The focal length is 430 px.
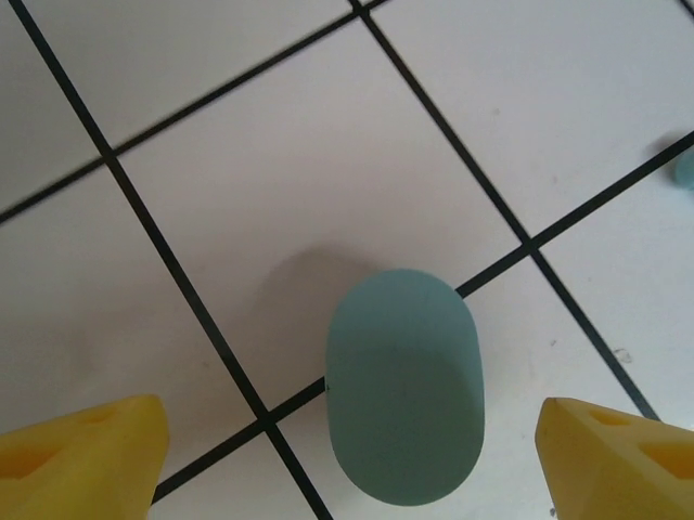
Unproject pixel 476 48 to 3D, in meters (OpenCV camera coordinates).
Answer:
(0.046, -0.075, 0.148)

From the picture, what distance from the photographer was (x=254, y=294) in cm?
13.5

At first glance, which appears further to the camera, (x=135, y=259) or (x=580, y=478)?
(x=135, y=259)

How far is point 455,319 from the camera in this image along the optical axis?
112mm

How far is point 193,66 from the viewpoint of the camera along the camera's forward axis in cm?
14.5

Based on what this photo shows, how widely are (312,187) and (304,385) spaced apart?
63mm

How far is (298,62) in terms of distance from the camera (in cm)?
14.6

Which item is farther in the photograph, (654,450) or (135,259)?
(135,259)

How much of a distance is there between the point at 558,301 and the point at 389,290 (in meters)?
0.062

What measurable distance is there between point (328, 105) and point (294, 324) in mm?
74

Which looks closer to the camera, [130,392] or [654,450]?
[654,450]

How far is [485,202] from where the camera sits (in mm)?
140

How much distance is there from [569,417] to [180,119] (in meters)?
0.139

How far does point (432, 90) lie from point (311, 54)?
4.3 cm

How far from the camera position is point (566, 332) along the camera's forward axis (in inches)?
5.31

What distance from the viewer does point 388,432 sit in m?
0.107

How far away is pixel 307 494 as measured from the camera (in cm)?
12.7

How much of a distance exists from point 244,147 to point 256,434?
0.091 m

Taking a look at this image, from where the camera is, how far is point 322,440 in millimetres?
129

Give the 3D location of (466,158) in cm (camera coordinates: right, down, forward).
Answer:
(4.1, -3.5, 14.2)

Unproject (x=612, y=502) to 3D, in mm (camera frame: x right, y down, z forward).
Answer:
(41, 37, 66)
